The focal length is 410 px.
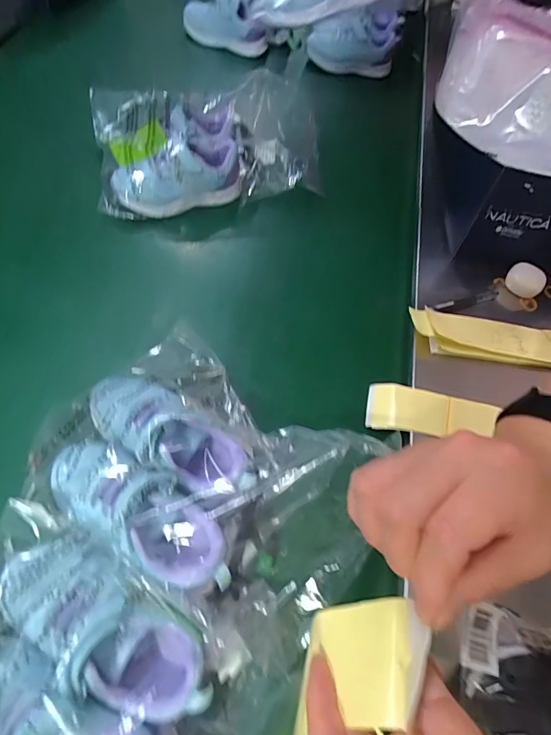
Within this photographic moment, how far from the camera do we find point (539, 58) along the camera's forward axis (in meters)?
0.556

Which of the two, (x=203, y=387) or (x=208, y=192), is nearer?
(x=203, y=387)

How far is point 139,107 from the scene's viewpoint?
1.993 ft

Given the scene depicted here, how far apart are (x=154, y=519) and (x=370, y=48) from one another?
34.58 inches

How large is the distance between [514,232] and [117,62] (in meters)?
0.910

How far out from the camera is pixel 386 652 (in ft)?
0.646

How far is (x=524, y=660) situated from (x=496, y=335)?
332 mm

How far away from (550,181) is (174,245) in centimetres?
45.9

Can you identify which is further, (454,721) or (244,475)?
(244,475)

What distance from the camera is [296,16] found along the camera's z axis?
52.4 cm

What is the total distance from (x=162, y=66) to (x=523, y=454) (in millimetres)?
1038

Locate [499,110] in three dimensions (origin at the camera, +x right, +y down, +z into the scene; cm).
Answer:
(32.4, -37.3, 58.9)

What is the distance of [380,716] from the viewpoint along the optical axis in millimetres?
180

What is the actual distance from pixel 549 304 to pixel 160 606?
60.5cm

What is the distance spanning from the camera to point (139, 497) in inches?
12.17

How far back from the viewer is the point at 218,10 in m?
0.775

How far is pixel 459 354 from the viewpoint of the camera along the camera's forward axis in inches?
18.95

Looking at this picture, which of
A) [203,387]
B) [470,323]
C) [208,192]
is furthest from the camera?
[208,192]

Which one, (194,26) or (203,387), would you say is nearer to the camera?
(203,387)

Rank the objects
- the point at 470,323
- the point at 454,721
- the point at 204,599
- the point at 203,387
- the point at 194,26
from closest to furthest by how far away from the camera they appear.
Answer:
1. the point at 454,721
2. the point at 204,599
3. the point at 203,387
4. the point at 470,323
5. the point at 194,26

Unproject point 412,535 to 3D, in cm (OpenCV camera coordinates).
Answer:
(6.0, 7.4, 17.9)

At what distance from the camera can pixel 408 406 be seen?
1.462ft

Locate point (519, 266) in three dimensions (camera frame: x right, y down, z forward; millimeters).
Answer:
(322, -133, 535)
